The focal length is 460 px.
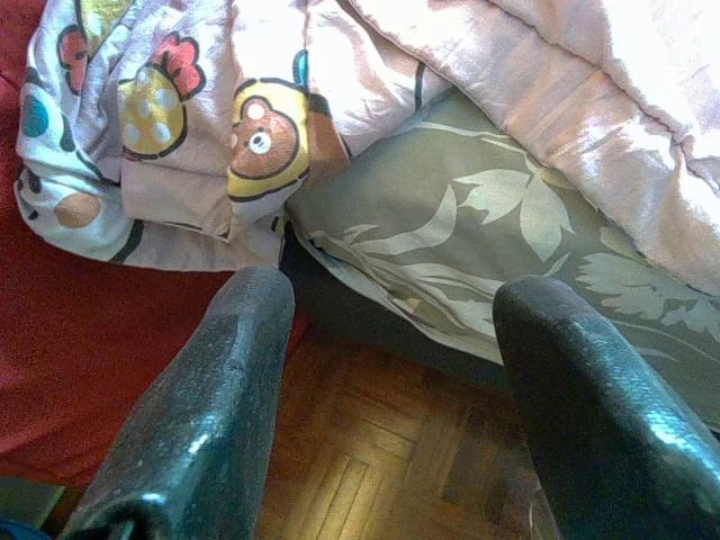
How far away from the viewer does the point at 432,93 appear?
28.6 cm

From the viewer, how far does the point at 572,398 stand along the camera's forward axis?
0.069 meters

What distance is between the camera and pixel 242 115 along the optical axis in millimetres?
279

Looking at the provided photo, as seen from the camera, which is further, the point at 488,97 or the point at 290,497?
the point at 290,497

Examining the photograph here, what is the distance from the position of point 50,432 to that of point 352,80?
0.448 meters

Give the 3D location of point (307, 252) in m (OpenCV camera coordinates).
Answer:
(-0.052, -0.017, 0.464)

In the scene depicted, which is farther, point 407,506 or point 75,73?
point 407,506

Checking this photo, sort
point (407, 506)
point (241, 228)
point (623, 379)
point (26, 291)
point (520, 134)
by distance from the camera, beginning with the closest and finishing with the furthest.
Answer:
point (623, 379), point (520, 134), point (241, 228), point (26, 291), point (407, 506)

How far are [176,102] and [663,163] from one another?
0.978 ft

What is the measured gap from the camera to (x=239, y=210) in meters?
0.291

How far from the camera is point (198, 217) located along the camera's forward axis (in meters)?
0.341

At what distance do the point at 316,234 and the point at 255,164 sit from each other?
0.439ft

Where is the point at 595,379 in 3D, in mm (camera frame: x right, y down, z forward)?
(34, 16, 64)

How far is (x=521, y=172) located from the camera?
27.9cm

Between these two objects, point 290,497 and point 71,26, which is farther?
point 290,497

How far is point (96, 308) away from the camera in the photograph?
0.431m

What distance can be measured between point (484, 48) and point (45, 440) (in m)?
0.528

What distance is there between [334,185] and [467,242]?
10.4 cm

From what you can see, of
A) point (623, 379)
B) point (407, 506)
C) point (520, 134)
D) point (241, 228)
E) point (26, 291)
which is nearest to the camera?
point (623, 379)

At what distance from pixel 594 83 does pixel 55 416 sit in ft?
1.756

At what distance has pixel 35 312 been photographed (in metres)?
0.394

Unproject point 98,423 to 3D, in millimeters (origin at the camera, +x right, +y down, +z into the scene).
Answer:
(-281, 167, 490)

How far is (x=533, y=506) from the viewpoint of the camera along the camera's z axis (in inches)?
21.59
